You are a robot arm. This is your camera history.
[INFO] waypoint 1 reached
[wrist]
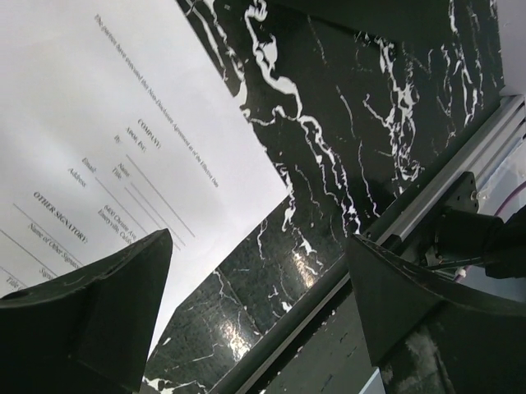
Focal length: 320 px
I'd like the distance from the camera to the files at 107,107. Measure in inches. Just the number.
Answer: 7.3
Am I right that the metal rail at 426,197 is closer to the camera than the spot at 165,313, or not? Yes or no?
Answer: No.
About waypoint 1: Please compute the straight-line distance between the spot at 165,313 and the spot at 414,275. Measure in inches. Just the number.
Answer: 7.1
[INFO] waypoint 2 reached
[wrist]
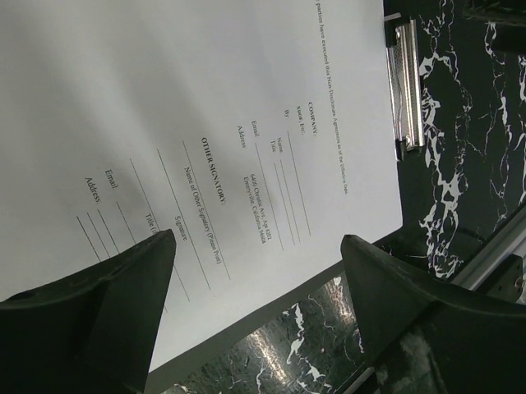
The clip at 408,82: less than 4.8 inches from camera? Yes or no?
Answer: No.
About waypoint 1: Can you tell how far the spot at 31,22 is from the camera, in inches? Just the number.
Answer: 6.3
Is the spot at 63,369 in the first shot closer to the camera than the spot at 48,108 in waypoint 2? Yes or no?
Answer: Yes.
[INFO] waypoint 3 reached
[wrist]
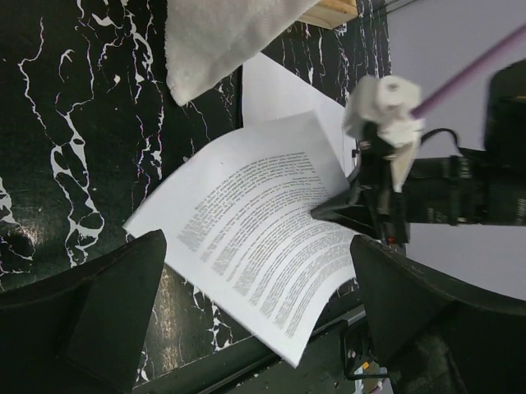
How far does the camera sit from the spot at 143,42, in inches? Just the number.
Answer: 11.4
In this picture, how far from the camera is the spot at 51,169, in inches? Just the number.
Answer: 8.9
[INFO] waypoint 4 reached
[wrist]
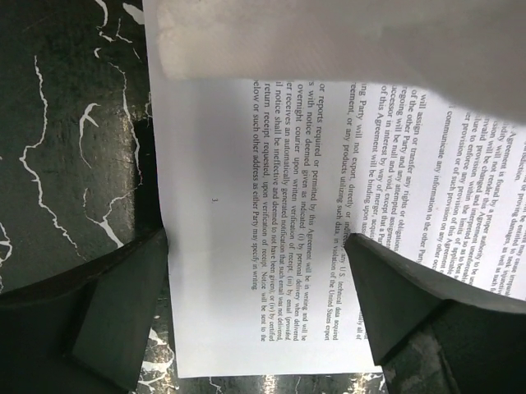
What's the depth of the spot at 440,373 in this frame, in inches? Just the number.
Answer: 3.0
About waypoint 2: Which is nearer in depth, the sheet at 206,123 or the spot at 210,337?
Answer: sheet at 206,123
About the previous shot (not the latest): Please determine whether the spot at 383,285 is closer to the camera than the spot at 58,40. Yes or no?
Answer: Yes.
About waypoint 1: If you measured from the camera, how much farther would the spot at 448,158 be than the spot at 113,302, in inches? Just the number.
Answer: 13.0
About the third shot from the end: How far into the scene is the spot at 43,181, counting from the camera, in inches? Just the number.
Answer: 5.3
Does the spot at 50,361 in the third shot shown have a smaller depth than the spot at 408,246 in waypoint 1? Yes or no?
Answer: Yes.
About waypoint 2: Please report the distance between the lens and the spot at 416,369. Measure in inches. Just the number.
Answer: 3.1
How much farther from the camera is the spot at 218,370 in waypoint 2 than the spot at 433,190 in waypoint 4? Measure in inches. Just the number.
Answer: 2.1
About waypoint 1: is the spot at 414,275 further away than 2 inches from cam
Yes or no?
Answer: Yes.
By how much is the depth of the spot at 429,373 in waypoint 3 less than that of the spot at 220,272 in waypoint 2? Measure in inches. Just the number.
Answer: 4.2
